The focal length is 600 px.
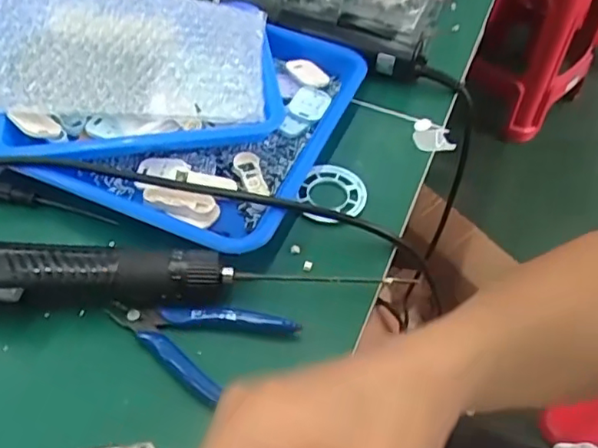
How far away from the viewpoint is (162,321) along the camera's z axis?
0.383 m

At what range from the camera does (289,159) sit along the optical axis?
19.03 inches

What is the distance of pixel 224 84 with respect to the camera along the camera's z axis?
478mm

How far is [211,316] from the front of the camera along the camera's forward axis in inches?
15.00

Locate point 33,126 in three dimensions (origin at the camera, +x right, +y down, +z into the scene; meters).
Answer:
(-0.203, -0.074, 0.462)

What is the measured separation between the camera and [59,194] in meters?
0.435

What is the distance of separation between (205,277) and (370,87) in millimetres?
260

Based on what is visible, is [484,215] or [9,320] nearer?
[9,320]

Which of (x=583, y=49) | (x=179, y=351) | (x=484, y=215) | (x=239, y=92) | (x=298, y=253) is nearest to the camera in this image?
(x=179, y=351)

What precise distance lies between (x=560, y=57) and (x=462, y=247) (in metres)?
0.554

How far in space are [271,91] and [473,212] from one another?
1241mm

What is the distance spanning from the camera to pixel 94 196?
416mm

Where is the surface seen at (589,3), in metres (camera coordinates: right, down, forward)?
(0.574, -0.436, 1.223)

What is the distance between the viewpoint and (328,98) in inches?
20.64

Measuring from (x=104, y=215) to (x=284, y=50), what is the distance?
23.0 cm

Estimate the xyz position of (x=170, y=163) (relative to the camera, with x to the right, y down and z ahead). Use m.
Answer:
(-0.098, -0.046, 0.462)

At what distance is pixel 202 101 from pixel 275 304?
17.8 centimetres

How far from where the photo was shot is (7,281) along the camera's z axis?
364 millimetres

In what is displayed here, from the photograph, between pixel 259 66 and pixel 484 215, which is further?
pixel 484 215

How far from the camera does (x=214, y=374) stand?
0.374 metres

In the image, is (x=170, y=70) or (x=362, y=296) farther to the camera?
(x=170, y=70)

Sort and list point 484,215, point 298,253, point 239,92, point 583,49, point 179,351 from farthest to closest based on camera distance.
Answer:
point 484,215 → point 583,49 → point 239,92 → point 298,253 → point 179,351

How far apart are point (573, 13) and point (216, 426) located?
129.1 cm
